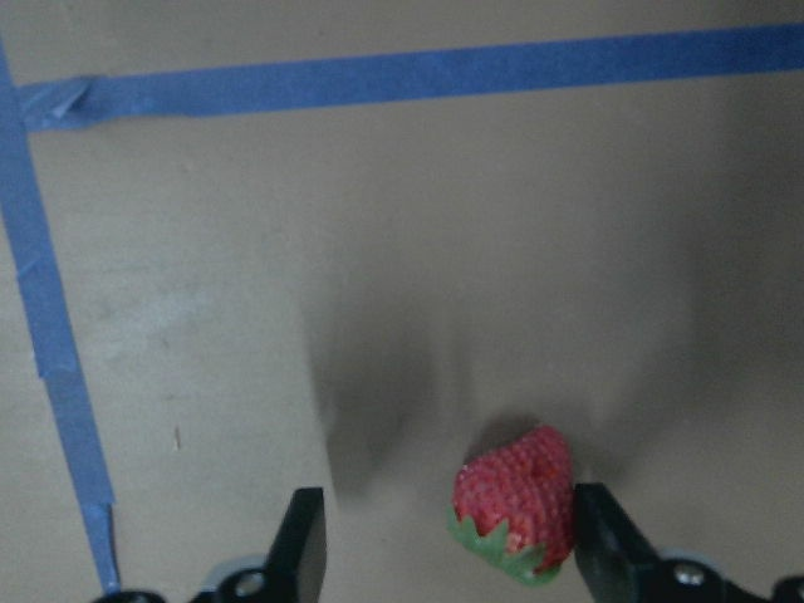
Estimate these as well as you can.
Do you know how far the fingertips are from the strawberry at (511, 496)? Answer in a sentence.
Distance from the claw tips to the strawberry at (511, 496) is estimated at 3 centimeters.
